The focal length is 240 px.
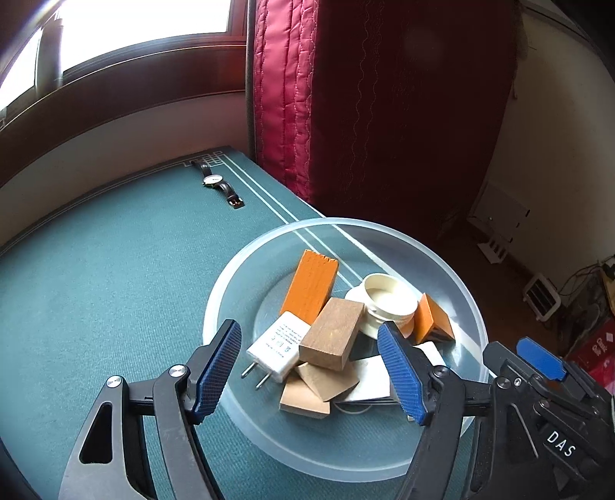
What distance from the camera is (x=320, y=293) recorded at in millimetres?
182

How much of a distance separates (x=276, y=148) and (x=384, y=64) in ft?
0.732

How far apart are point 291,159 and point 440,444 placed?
365 millimetres

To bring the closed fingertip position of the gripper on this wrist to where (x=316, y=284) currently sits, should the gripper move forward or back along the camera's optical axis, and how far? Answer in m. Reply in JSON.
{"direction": "forward", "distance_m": 0.053}

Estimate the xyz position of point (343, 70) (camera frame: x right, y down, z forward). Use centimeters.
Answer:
(4.6, -24.4, 23.1)

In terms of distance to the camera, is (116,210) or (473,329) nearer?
(473,329)

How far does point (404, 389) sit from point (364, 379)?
6.9 centimetres

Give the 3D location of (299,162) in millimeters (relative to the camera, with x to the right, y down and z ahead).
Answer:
(-12, -143, 323)

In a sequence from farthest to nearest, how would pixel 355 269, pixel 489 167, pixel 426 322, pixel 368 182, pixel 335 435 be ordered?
1. pixel 489 167
2. pixel 368 182
3. pixel 355 269
4. pixel 426 322
5. pixel 335 435

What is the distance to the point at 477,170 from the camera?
1019 millimetres

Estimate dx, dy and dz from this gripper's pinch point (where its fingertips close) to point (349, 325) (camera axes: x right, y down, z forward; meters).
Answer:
(0.027, 0.007, 0.016)

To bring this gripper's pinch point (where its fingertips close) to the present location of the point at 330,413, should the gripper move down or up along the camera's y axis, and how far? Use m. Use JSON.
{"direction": "down", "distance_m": 0.071}

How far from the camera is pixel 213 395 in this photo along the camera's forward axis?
70 millimetres

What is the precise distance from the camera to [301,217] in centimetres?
29.1

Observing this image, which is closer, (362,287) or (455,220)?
(362,287)

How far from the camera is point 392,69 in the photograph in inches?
10.00

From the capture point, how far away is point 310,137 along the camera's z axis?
0.941 feet

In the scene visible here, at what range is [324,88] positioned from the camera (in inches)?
9.50

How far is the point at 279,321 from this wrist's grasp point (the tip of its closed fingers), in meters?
0.038

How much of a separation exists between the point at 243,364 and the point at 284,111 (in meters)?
0.333

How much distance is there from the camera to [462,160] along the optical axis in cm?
68.6

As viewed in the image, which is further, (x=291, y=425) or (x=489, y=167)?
(x=489, y=167)

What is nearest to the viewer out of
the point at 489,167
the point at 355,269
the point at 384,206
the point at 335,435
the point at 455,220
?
the point at 335,435

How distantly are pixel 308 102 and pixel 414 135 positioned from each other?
24.1 cm

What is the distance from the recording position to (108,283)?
0.183m

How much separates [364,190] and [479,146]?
94.1cm

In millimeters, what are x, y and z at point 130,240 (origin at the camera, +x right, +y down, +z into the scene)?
(-217, -25, 230)
